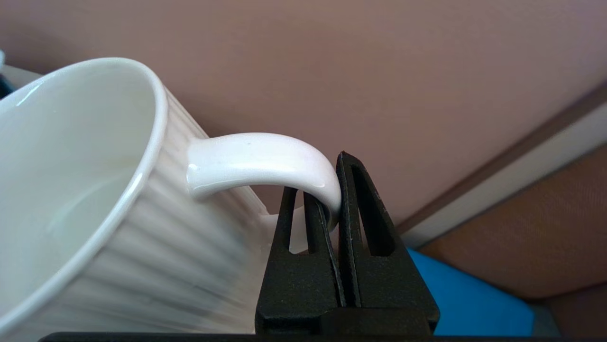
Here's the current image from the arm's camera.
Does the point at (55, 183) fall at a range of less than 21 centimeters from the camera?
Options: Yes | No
Yes

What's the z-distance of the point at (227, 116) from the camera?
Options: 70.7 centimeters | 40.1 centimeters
40.1 centimeters

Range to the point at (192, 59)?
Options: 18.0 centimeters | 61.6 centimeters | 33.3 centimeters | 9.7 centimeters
33.3 centimeters

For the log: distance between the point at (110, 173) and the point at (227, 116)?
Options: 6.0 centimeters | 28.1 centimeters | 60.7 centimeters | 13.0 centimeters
28.1 centimeters

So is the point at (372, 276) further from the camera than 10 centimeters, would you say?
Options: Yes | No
No

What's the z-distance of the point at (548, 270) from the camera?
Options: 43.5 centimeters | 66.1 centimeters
43.5 centimeters

